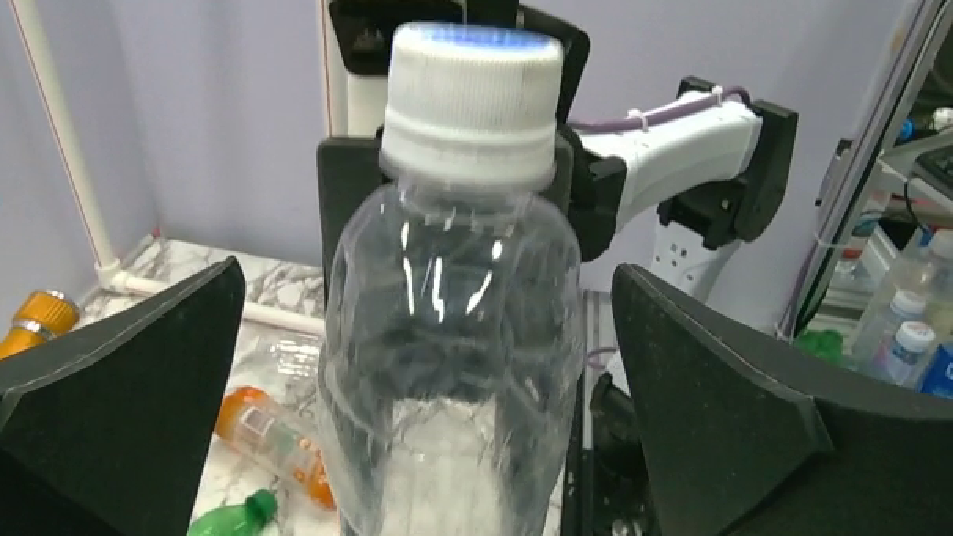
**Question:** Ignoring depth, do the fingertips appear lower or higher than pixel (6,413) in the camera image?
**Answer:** Higher

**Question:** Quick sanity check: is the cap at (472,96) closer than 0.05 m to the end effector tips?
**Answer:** No

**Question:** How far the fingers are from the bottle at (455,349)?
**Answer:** 4.2 cm

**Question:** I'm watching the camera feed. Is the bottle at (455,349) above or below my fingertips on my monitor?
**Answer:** Below

